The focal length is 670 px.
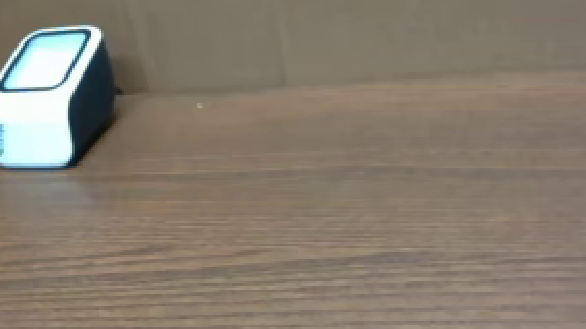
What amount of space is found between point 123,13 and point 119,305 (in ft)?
1.155

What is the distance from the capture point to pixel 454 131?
0.529 meters

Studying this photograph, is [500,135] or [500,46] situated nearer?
[500,135]

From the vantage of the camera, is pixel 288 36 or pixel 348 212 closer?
pixel 348 212

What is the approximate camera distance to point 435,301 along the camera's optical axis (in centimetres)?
37.1

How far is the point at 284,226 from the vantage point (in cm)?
45.0

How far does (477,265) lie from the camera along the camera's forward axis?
393 millimetres

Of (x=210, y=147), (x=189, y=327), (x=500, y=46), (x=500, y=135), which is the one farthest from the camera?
(x=500, y=46)

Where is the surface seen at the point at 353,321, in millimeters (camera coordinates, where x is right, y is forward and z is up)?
(31, 366, -83)

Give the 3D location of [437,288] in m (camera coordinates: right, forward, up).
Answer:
(0.077, 0.379, -0.067)

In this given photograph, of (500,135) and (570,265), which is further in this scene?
(500,135)

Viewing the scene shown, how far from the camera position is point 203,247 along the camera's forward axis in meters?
0.440

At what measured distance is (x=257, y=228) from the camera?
0.451 meters

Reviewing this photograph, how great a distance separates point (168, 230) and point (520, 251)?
0.223 metres

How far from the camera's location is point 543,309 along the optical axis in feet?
1.176

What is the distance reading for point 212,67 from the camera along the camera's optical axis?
66.3 cm

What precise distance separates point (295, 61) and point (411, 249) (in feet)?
0.930

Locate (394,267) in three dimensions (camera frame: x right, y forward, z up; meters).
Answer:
(0.057, 0.399, -0.059)

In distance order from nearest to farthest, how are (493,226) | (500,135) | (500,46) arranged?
(493,226) → (500,135) → (500,46)

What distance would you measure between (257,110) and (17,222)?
23.2cm

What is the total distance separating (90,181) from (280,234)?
18.7 centimetres

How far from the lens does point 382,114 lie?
571mm

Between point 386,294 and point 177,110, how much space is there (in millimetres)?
330
